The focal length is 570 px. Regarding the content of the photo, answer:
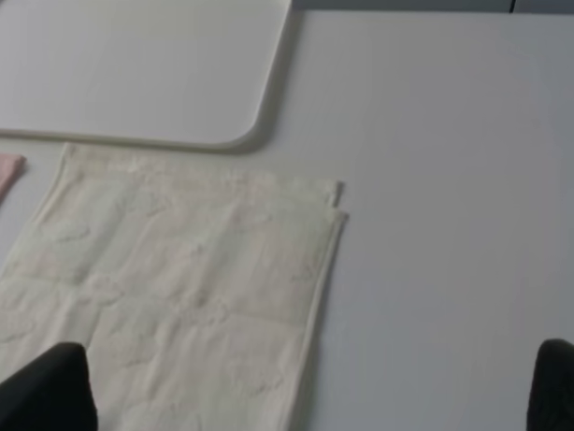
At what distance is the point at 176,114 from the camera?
21.40 inches

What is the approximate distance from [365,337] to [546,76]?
1.063 feet

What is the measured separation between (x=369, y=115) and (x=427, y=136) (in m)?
0.057

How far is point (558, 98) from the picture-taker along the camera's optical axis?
0.523 meters

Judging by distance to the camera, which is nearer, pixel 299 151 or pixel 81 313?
pixel 81 313

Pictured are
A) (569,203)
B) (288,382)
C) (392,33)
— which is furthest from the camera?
(392,33)

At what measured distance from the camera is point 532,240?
1.421 ft

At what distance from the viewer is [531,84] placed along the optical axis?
21.10 inches

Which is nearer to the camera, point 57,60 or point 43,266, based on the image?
point 43,266

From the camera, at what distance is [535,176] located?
1.544 feet

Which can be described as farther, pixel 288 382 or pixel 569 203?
pixel 569 203

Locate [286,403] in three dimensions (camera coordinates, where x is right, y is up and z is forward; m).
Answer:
(0.000, -0.120, 0.366)

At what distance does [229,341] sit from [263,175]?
0.155 metres

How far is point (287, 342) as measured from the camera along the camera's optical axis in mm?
394

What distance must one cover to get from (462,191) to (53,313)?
0.330 metres

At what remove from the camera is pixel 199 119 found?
21.15 inches

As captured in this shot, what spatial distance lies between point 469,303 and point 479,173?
0.124 metres

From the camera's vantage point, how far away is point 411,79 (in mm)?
551

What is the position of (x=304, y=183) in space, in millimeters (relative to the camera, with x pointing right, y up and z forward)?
(15, 27, 481)

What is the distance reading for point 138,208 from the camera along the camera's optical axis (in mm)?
477

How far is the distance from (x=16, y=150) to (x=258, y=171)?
227 millimetres

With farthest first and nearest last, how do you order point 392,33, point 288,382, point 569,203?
point 392,33, point 569,203, point 288,382

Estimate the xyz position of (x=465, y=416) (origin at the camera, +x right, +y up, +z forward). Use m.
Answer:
(0.112, -0.126, 0.360)
